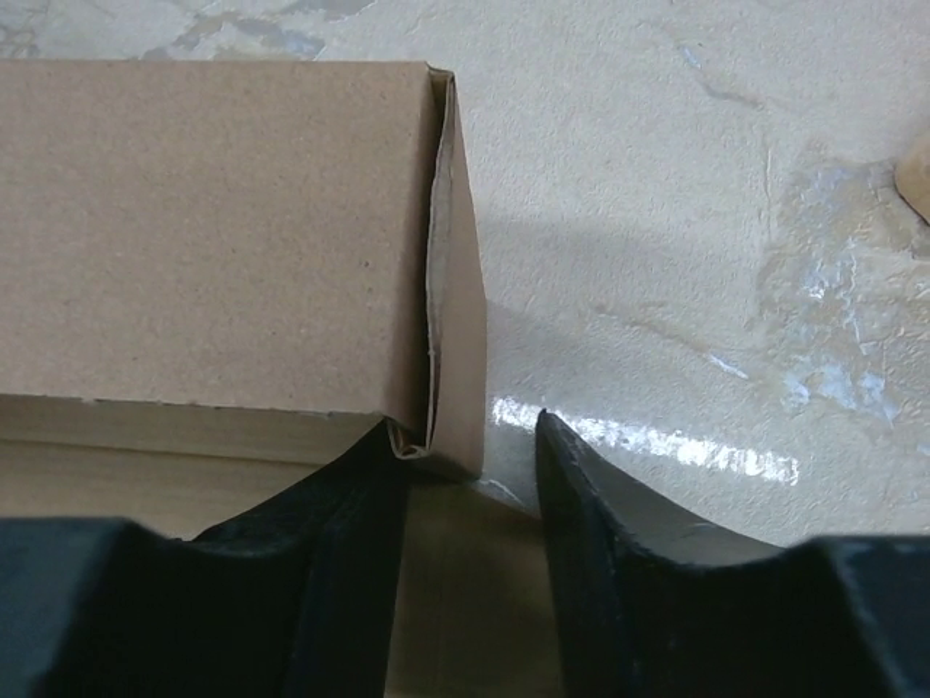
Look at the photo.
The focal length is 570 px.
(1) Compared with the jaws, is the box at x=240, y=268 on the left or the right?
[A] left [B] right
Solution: [A] left
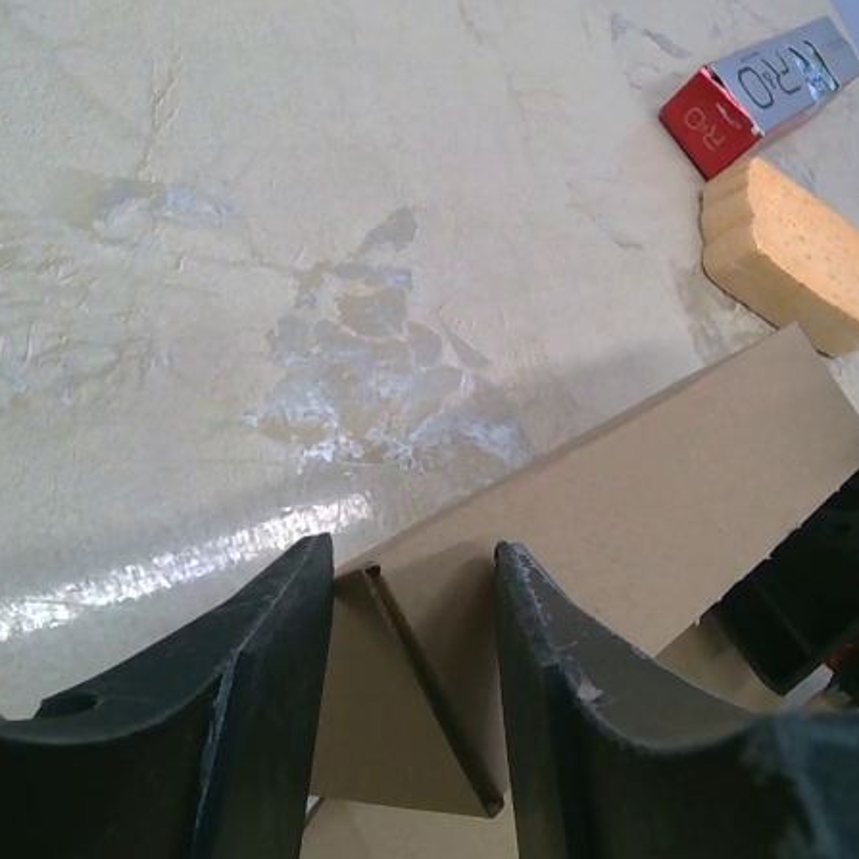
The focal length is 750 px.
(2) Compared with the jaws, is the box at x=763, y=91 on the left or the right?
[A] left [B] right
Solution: [B] right
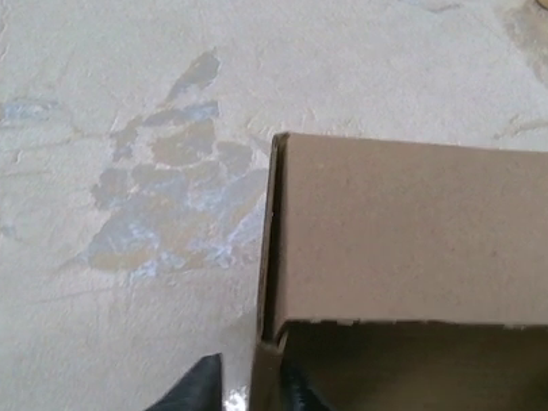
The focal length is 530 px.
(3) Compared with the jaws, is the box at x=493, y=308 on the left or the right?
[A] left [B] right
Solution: [B] right
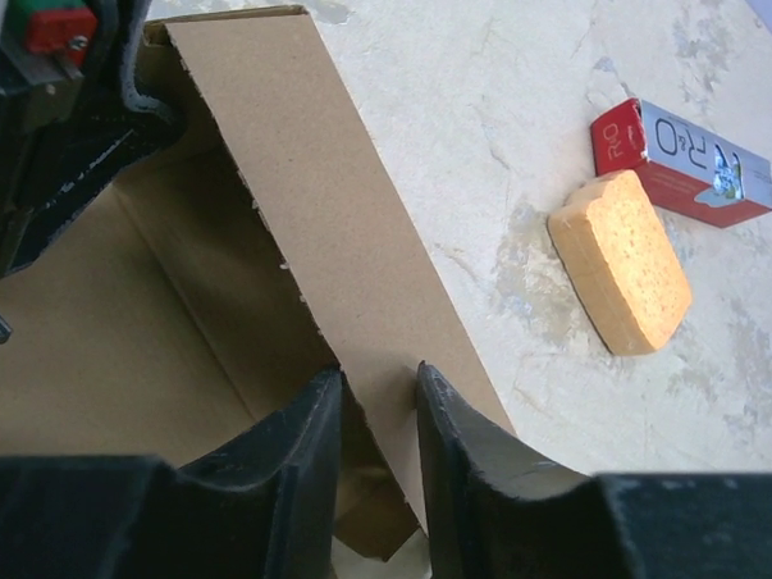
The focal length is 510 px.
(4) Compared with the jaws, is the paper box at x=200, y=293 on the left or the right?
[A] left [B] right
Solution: [A] left
